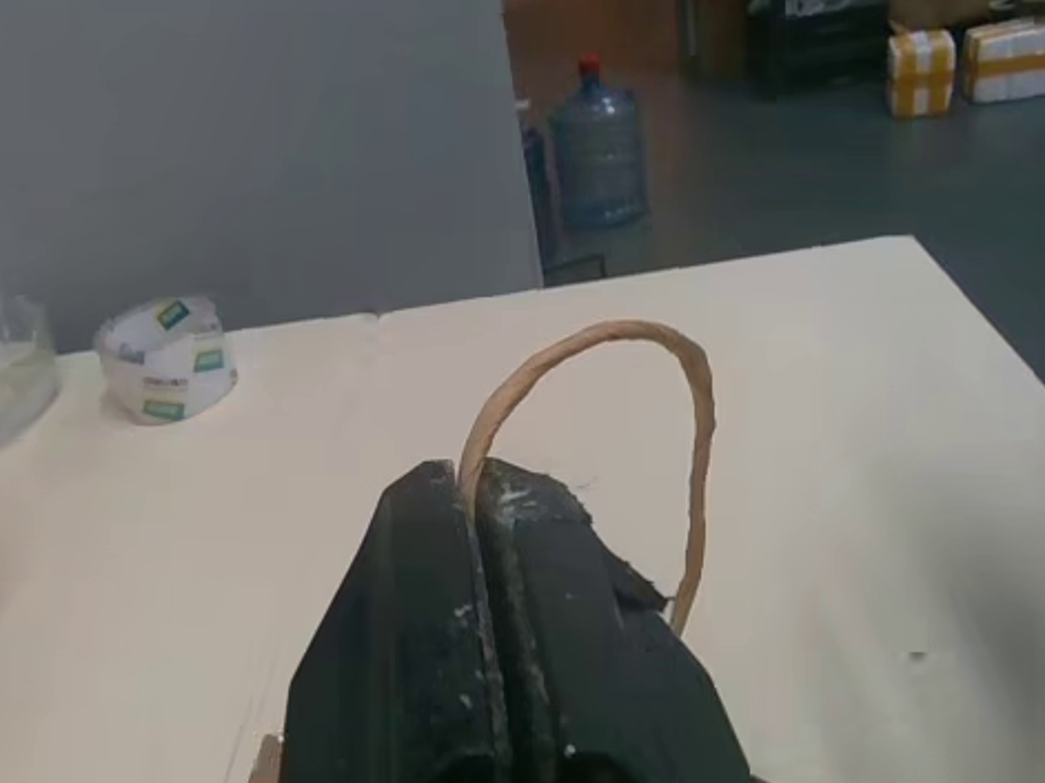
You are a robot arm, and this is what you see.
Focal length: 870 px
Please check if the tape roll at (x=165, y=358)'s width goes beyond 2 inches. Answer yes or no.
yes

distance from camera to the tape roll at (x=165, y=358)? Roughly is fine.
59 centimetres

